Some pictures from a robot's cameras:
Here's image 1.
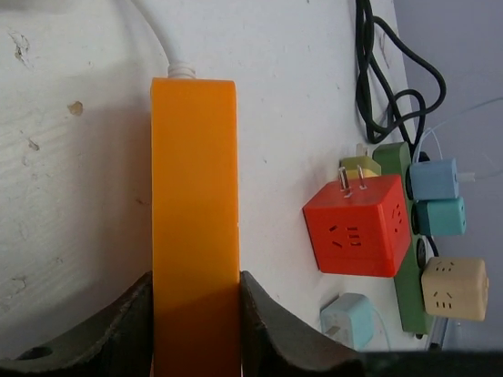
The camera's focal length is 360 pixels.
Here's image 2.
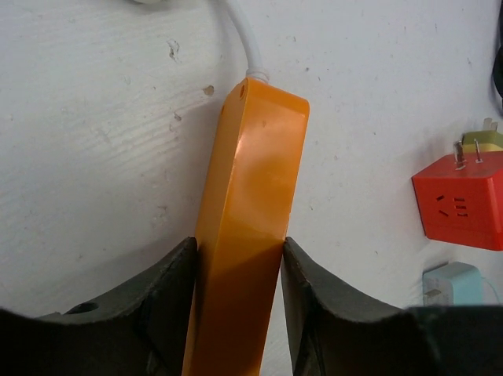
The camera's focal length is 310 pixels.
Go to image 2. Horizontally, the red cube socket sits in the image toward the right.
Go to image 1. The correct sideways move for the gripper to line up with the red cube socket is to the right.
